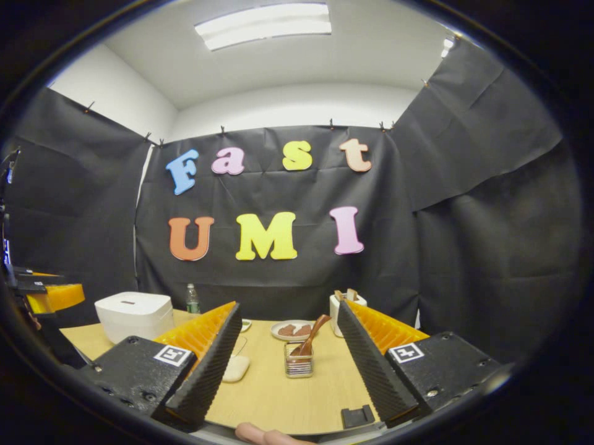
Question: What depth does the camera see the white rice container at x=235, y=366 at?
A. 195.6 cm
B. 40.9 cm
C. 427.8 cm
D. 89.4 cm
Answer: B

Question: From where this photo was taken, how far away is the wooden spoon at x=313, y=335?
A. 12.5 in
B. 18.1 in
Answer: B

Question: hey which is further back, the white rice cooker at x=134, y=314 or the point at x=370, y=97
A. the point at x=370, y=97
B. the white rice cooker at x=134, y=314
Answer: A

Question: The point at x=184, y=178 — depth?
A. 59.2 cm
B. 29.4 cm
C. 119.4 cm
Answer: C

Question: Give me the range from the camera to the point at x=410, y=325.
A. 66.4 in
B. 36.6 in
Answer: B

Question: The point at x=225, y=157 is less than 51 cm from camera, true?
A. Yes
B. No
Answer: B

